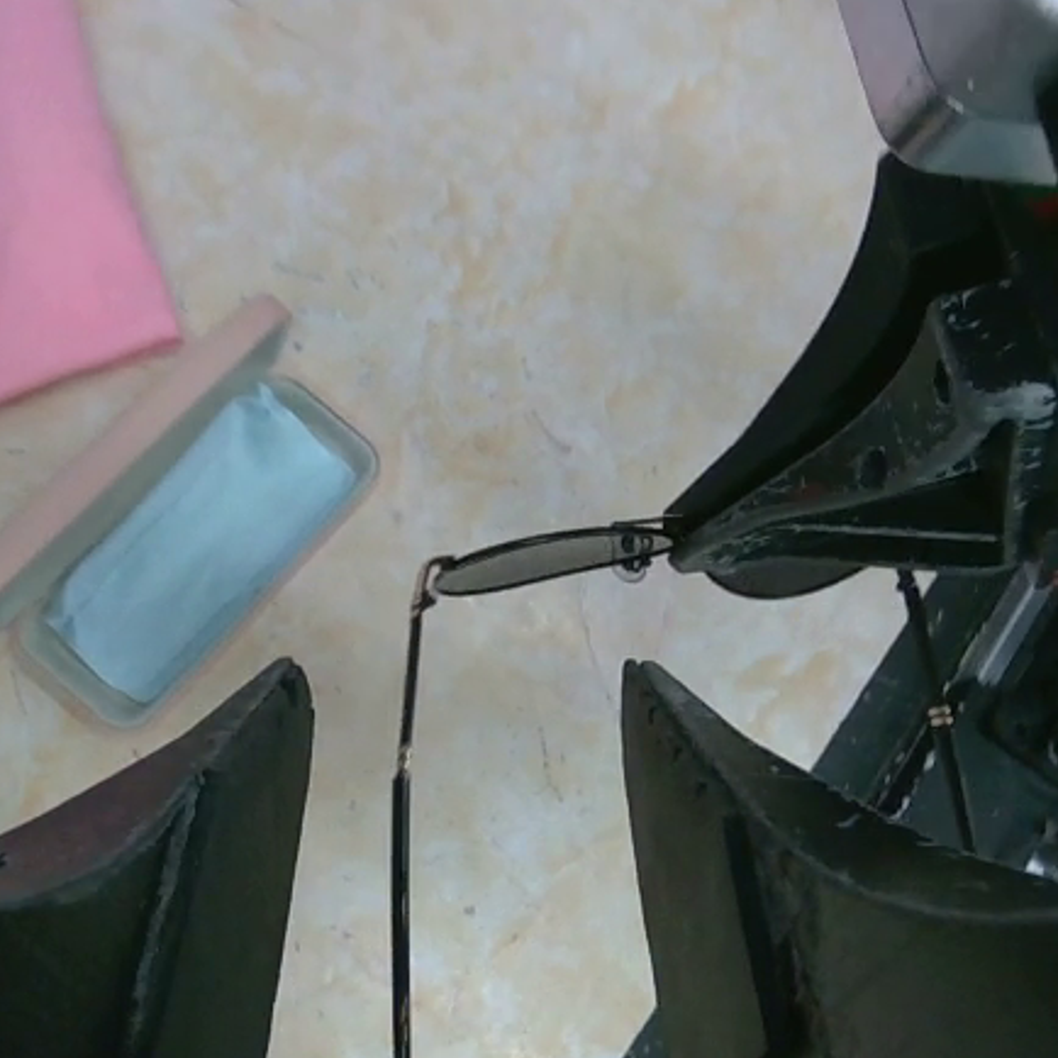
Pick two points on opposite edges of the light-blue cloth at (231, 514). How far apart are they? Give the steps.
Real size ≈ 13.5 cm
Edge pixels: (89, 667), (309, 432)
Apparent size = √((309 - 89)² + (667 - 432)²) = 322 px
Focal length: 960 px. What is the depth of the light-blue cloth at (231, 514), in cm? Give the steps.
Depth = focal length · real size / apparent size = 960 · 13.5 / 322 = 40.2 cm
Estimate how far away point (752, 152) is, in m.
0.515
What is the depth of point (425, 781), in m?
0.402
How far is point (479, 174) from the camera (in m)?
0.484
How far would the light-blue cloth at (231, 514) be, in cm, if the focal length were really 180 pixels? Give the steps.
Depth = focal length · real size / apparent size = 180 · 13.5 / 322 = 7.5 cm
